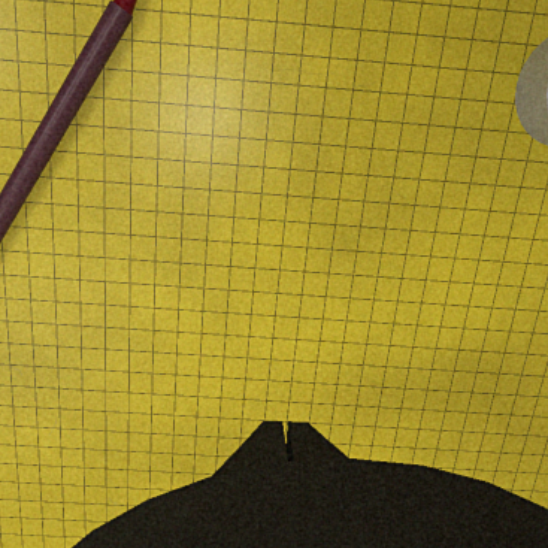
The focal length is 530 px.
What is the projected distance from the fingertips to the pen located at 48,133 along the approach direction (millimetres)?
99 millimetres

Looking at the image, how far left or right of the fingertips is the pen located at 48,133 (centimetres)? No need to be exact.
8 centimetres to the left

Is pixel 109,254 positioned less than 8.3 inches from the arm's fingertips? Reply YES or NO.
YES

